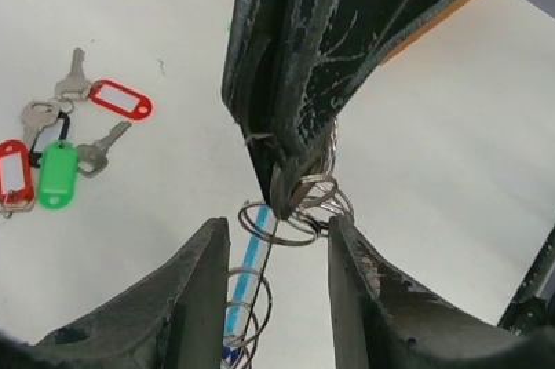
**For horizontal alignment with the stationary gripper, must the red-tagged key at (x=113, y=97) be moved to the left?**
No.

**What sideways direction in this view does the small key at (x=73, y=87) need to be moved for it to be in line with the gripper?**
right

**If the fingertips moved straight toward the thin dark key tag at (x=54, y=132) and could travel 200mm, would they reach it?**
No.

